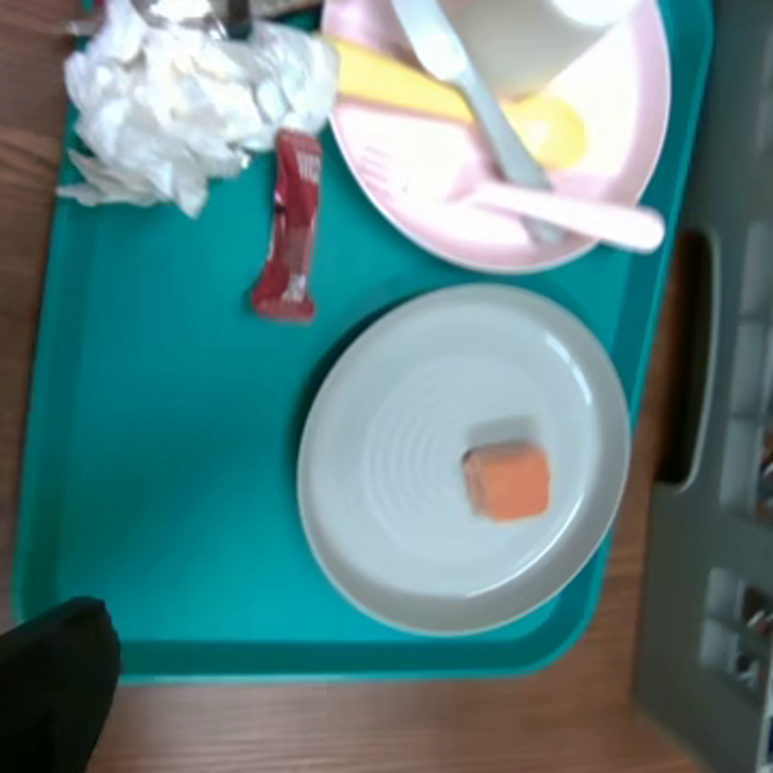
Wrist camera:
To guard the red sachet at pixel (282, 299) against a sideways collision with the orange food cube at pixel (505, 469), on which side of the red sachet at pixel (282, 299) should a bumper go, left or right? Right
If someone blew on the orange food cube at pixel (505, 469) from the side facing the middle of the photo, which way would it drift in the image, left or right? Right
